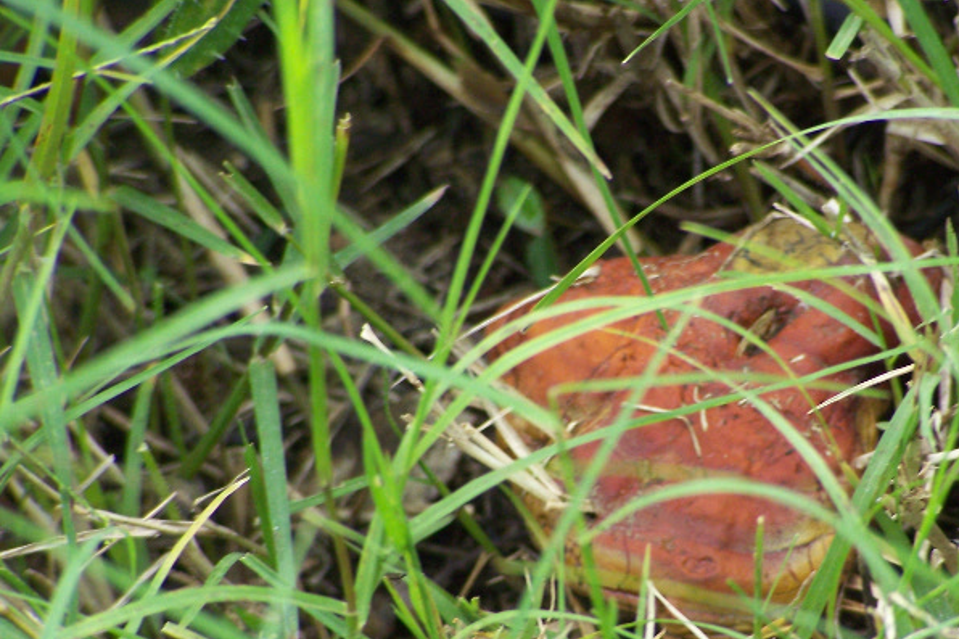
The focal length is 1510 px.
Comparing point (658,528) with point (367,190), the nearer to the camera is point (658,528).
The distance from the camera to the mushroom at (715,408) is 31.1 centimeters.
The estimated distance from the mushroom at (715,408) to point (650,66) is 10.6 centimeters.
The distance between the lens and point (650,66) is 37.3 centimeters.
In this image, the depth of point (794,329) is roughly 31.8 centimeters.
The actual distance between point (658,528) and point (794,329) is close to 5.3 centimeters.
